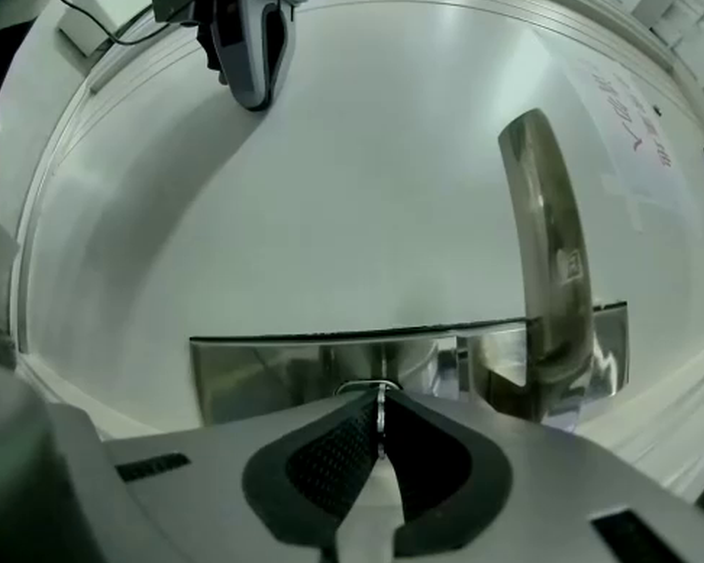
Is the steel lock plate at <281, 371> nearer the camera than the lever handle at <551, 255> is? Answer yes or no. no
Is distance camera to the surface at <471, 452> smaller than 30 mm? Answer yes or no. no
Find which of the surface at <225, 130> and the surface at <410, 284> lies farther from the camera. Given the surface at <225, 130> and the surface at <410, 284>, the farther one from the lens is the surface at <225, 130>.
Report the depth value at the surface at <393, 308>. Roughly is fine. The surface at <393, 308> lies at roughly 124 mm from the camera.
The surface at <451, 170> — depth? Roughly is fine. Seen from the camera, the surface at <451, 170> lies at a depth of 131 mm.
